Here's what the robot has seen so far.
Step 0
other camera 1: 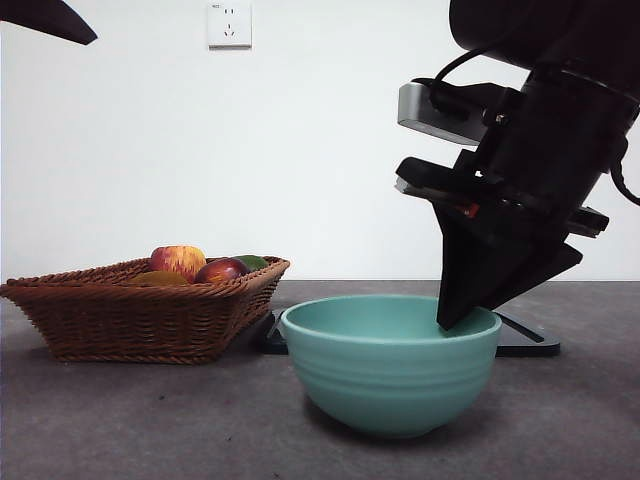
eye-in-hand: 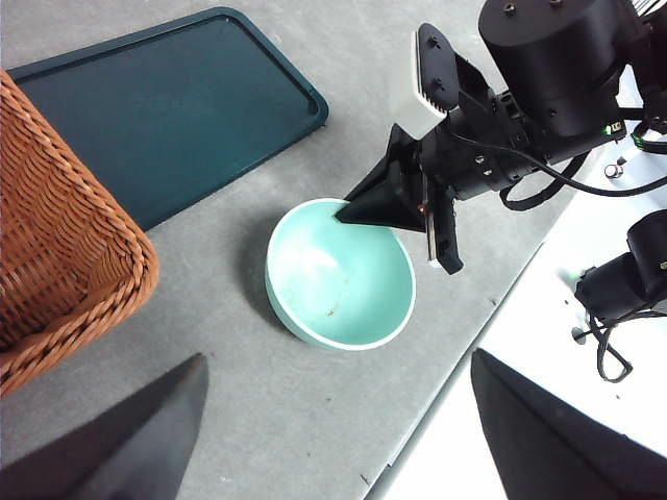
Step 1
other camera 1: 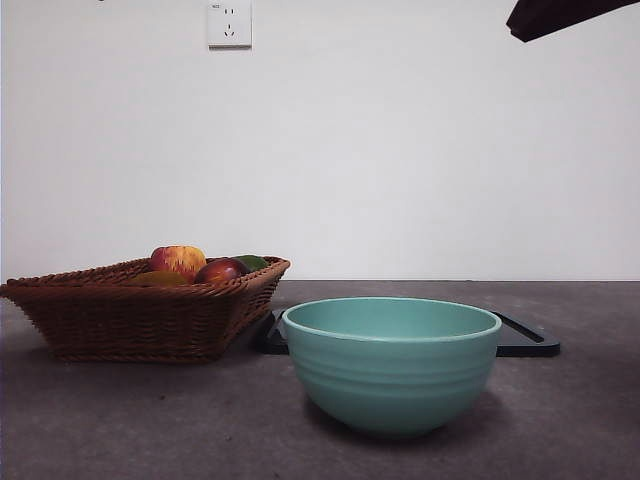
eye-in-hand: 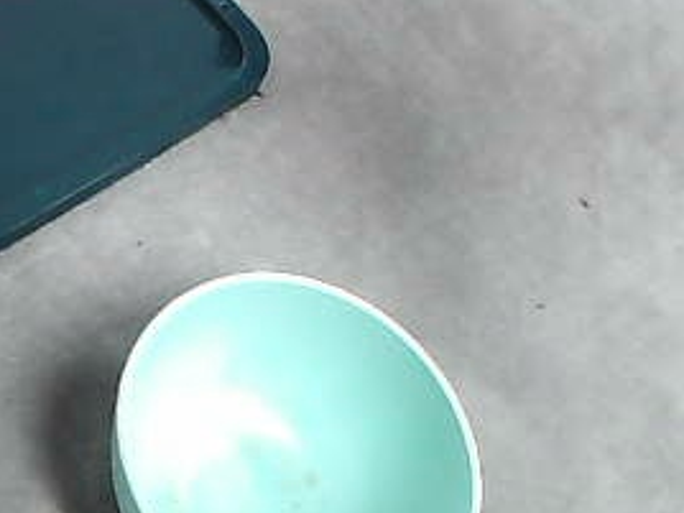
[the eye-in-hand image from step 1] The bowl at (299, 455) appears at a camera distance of 40.7 cm.
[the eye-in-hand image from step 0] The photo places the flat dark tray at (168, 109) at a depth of 41.1 cm.
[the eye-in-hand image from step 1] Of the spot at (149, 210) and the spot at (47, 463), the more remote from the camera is the spot at (149, 210).
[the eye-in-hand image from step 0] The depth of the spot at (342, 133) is 49.3 cm.
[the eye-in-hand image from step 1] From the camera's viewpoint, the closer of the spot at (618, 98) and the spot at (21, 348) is the spot at (21, 348).
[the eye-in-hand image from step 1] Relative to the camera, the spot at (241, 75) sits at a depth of 49.0 cm.
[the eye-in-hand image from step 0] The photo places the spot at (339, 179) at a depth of 46.2 cm.
